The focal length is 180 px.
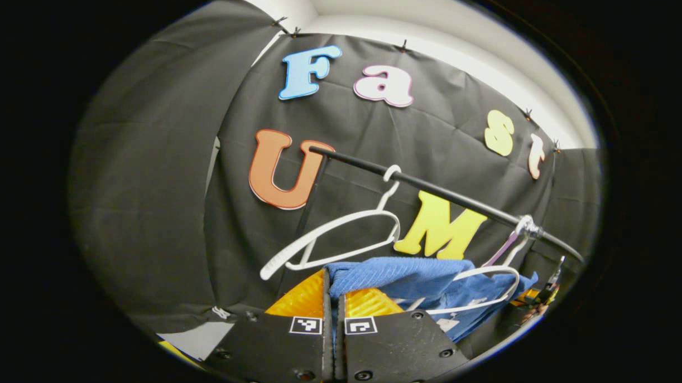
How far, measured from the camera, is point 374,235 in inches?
23.45

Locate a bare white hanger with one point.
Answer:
(336, 238)

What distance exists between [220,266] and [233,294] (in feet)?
0.794

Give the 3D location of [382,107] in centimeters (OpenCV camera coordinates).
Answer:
(14.4, -32.4, 53.6)

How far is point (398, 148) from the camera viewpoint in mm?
545

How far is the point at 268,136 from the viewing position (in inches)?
22.30

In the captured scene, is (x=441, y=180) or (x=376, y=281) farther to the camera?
(x=441, y=180)

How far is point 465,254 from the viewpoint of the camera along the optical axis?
543 millimetres

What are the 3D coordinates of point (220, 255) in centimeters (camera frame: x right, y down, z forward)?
(-57.0, 34.6, 65.8)

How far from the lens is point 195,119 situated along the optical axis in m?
0.401

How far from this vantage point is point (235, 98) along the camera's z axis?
1.741 feet

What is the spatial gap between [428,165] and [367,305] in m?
0.561

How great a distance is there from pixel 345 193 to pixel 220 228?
0.577m

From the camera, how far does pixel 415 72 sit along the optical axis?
50.7cm

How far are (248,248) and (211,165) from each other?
17.27 inches

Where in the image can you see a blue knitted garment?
(408, 278)

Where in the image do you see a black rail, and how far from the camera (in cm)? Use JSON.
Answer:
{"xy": [442, 195], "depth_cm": 22.1}

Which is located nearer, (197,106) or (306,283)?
(306,283)

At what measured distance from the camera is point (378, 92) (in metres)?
0.528

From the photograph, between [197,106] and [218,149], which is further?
[218,149]
